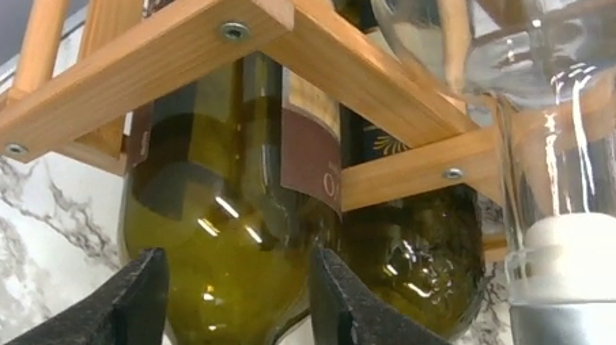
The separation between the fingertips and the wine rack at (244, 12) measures 0.060 metres.
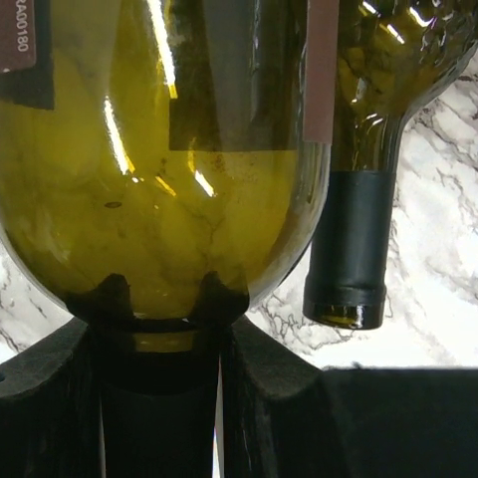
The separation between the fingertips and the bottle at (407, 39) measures 0.117 metres.
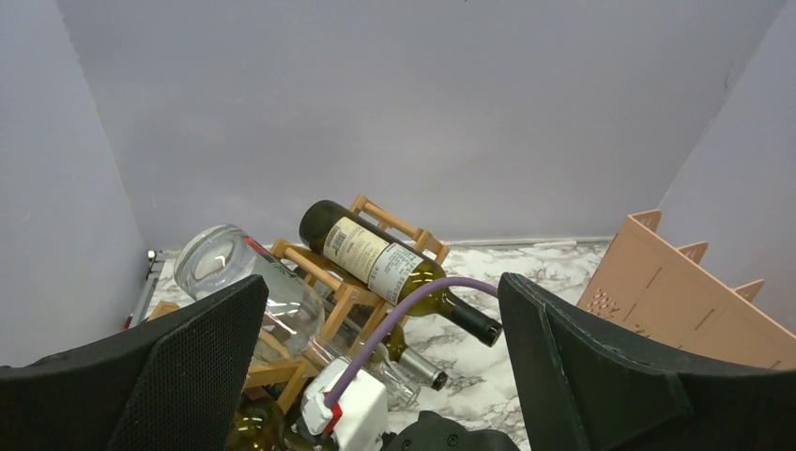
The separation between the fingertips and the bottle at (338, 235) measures 0.378 metres.
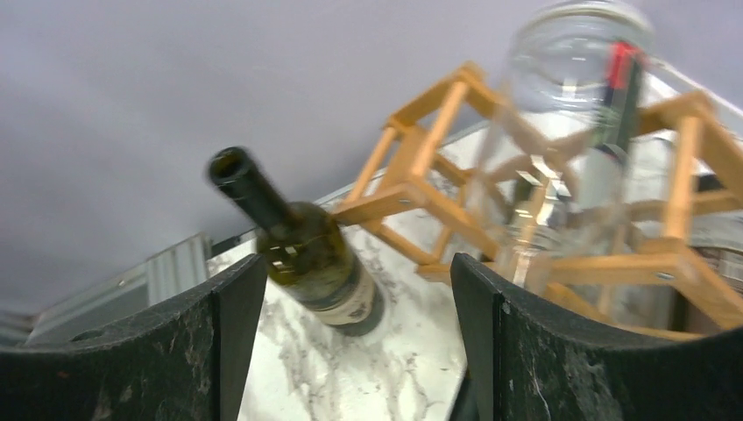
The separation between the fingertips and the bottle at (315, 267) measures 0.158 metres.
